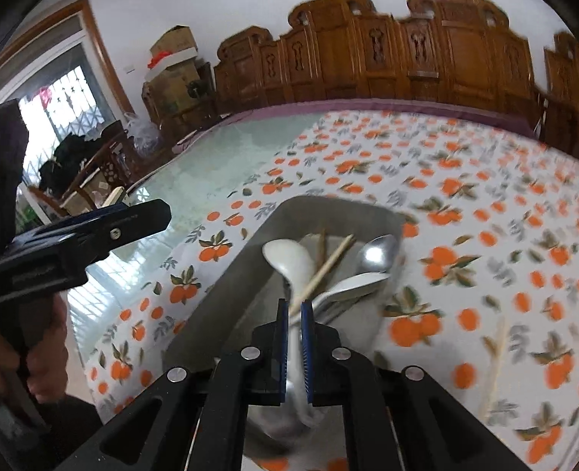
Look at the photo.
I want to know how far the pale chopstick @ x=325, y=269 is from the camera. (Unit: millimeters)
204 millimeters

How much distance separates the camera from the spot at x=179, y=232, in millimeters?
376 millimeters

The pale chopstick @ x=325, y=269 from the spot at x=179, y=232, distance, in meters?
0.282 meters

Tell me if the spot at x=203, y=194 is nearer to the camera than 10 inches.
no

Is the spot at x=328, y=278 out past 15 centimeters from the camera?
yes

